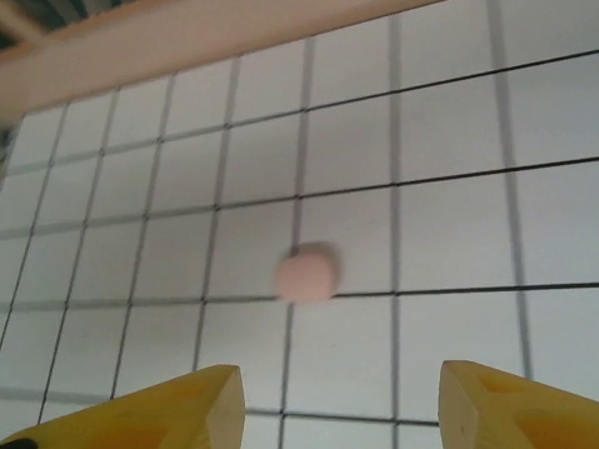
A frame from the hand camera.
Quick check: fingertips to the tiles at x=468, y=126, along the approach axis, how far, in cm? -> about 36.1 cm
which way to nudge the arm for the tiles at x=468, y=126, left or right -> right
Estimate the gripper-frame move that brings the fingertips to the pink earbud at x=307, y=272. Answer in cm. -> 2.3 cm left, then 17.3 cm down, then 29.5 cm forward
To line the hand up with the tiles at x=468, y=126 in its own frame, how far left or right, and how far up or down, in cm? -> 12.1 cm right, then 6.1 cm down
